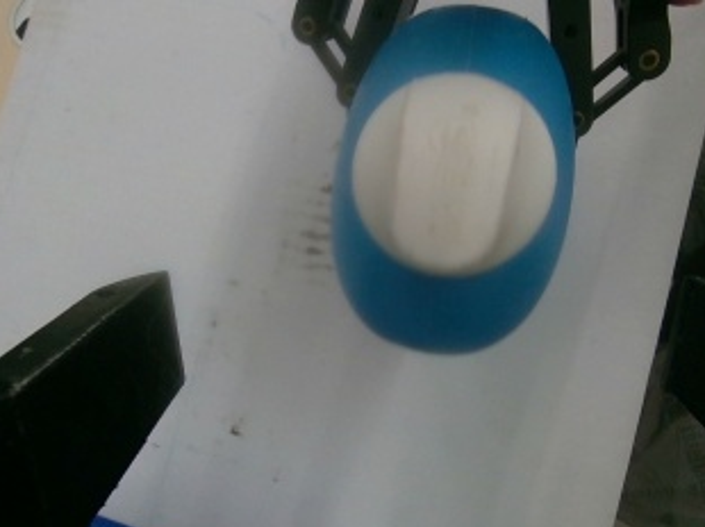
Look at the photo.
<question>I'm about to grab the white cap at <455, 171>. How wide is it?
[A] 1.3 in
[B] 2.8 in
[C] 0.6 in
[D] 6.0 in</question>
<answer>[A] 1.3 in</answer>
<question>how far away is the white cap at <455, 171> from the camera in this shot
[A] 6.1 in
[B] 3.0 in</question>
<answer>[B] 3.0 in</answer>
